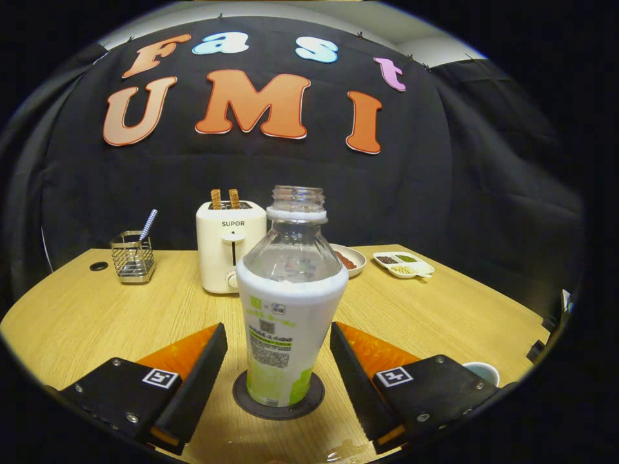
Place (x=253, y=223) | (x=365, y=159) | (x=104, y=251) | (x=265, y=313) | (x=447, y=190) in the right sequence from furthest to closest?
(x=447, y=190) → (x=365, y=159) → (x=104, y=251) → (x=253, y=223) → (x=265, y=313)

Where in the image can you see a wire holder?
[133, 257]

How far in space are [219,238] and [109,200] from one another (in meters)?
0.477

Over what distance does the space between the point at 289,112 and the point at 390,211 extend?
542 mm

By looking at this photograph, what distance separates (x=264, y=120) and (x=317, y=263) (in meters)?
0.582

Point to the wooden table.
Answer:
[73,323]

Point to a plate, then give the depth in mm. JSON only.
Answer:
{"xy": [349, 260], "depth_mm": 539}

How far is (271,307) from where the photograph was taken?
0.299 feet

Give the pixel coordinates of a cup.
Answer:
(482, 372)

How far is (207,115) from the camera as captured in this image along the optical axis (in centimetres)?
45.5

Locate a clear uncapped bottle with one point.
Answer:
[288, 303]

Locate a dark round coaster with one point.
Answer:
(280, 412)

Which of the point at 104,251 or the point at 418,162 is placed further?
the point at 418,162

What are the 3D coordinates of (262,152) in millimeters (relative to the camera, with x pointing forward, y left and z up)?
(545, 124, 258)

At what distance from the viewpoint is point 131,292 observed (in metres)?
0.258

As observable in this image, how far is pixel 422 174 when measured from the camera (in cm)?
82.2

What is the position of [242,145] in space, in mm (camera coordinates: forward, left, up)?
(518, 177, 276)

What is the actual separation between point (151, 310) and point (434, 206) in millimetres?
1112

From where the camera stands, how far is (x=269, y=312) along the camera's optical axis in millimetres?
92

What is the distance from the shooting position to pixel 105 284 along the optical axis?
0.828 ft

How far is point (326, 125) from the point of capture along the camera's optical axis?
0.601 meters

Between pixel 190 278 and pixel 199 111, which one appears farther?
pixel 199 111

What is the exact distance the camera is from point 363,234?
2.474 feet
